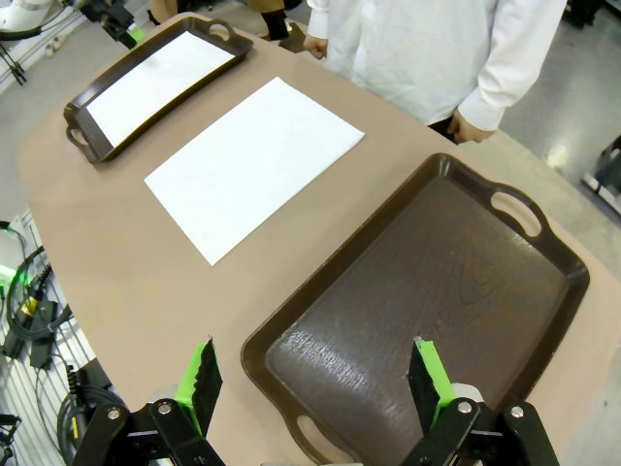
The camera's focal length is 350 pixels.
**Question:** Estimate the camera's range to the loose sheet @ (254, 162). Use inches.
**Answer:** Roughly 20.2 in

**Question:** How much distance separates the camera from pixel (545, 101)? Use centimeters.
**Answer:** Roughly 167.3 cm

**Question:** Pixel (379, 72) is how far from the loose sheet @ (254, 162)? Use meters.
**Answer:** Roughly 0.301 m

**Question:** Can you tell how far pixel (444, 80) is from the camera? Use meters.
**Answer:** Roughly 0.555 m

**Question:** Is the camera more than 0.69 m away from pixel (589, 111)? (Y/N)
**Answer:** Y

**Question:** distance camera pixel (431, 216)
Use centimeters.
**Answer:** Roughly 44.6 cm

